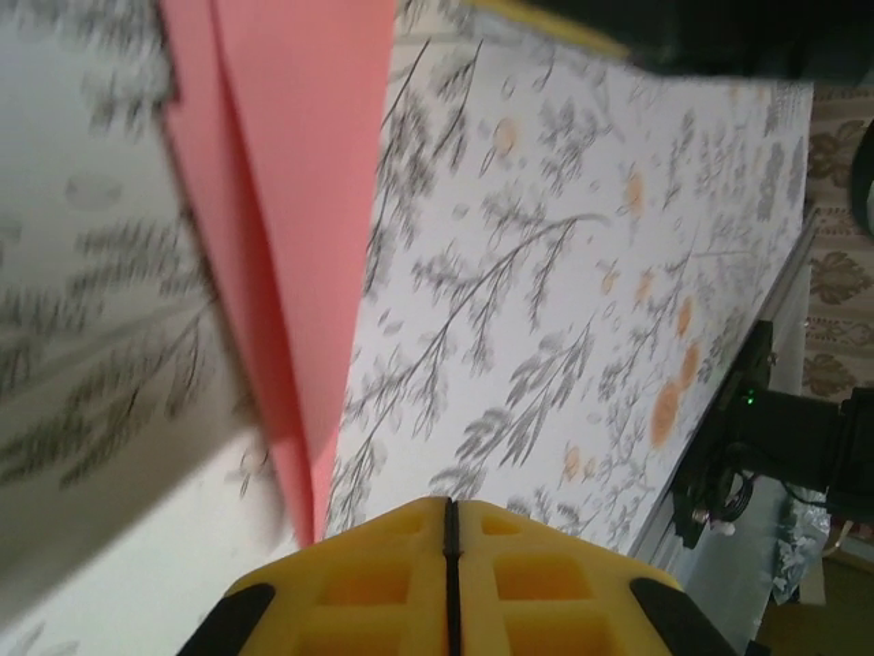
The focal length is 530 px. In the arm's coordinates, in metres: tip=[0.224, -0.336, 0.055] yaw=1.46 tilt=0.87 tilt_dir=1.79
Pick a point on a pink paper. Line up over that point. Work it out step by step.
Pink paper: at (275, 119)
Going straight down, the gripper lands at: (320, 460)
Error right in the picture ≈ -0.006 m
Error up in the picture ≈ 0.072 m
Picture right, in the arm's axes = (cos(yaw), sin(yaw)) = (cos(1.46), sin(1.46)) = (0.111, 0.994)
Picture up, in the arm's axes = (-sin(yaw), cos(yaw)) = (-0.994, 0.111)
Move = error right * picture right + error up * picture up = -0.006 * (0.111, 0.994) + 0.072 * (-0.994, 0.111) = (-0.072, 0.002) m
Goal = tip + move = (0.224, -0.336) + (-0.072, 0.002) = (0.152, -0.334) m
Distance to move = sqrt((-0.072)^2 + 0.002^2) = 0.072 m
Already lined up (within 0.02 m)? 0.072 >= 0.02, so no
